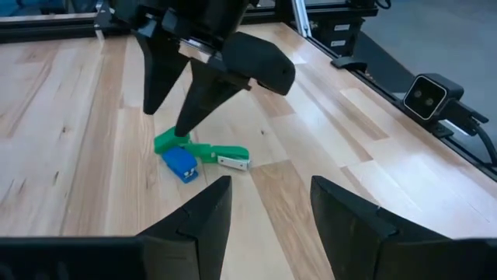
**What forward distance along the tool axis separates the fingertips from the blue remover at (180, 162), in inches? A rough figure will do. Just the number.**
4

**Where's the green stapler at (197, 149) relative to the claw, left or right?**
left

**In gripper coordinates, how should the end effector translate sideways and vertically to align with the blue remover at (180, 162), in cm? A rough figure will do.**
7 left, then 4 down

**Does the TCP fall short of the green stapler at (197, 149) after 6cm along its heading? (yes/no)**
Yes

